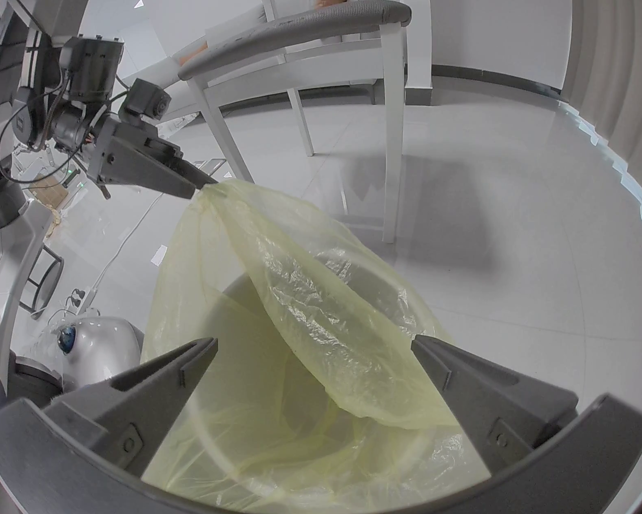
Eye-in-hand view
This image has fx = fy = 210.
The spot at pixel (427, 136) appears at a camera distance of 70.6 centimetres.
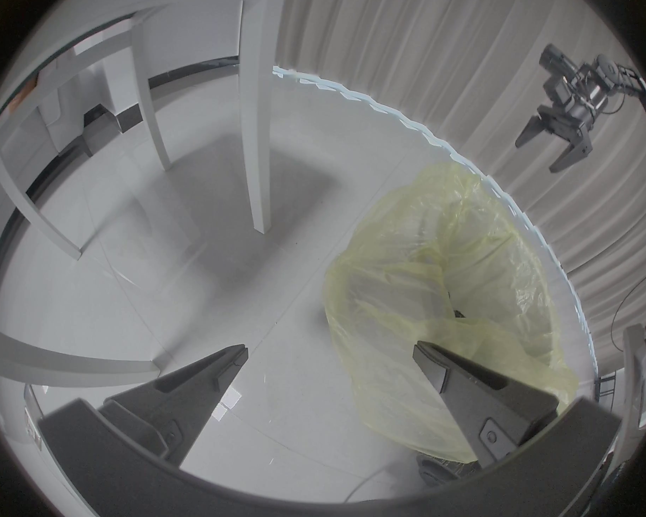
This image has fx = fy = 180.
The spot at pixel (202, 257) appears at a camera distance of 31.3 centimetres.
